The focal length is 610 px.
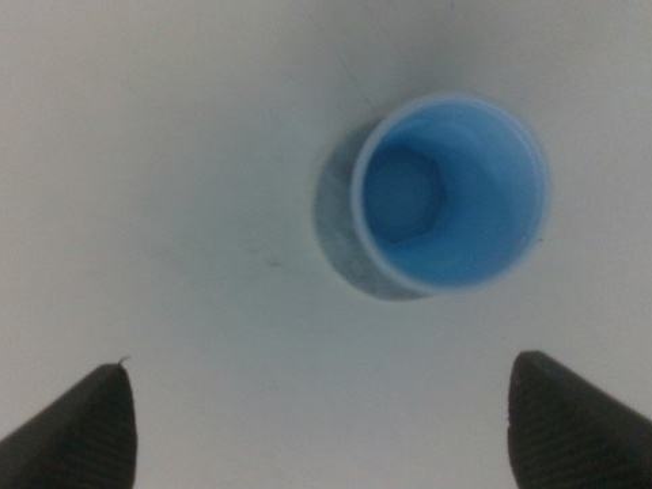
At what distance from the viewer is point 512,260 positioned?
23.9 centimetres

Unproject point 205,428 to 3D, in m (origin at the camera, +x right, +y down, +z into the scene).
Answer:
(-0.056, 0.087, 0.288)

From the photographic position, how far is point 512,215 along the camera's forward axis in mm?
253

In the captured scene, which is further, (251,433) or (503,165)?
(251,433)

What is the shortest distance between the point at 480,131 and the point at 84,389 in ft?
0.633

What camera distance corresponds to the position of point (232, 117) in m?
0.287

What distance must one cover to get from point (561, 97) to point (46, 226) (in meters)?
0.251

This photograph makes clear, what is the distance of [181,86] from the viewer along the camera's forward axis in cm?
28.2

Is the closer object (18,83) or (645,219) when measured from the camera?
(18,83)

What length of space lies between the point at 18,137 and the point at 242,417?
0.538 ft

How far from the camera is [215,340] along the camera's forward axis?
287 millimetres

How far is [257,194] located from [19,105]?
0.113 m

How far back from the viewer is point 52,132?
276 mm

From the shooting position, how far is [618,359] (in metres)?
0.312

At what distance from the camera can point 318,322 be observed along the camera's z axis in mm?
294

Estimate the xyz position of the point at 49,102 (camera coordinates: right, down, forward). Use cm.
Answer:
(-12.5, -6.4, 27.5)

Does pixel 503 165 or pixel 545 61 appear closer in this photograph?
pixel 503 165

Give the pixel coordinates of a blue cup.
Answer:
(336,245)
